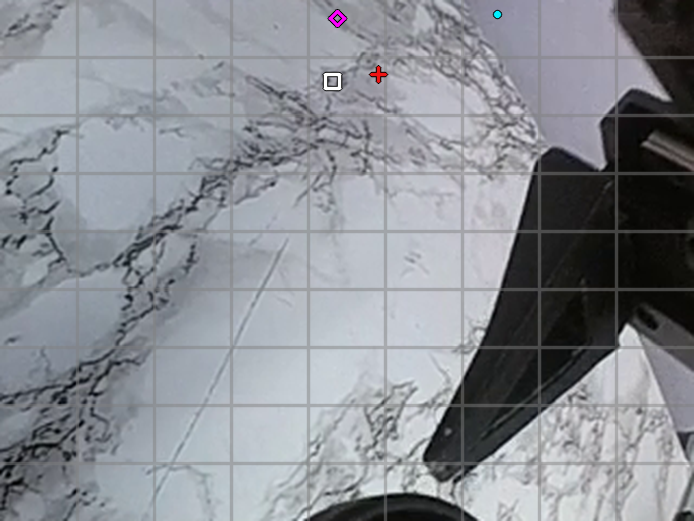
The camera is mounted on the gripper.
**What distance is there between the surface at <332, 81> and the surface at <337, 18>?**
roughly 5.7 centimeters

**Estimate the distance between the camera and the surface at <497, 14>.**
Somewhere near 62.8 centimeters.

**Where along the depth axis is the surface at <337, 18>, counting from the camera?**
About 40.7 centimeters from the camera.

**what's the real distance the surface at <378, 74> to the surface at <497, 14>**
Around 27.4 centimeters, point to point.

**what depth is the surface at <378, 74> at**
Its depth is about 41.0 centimeters.

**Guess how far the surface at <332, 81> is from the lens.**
Somewhere near 37.3 centimeters.

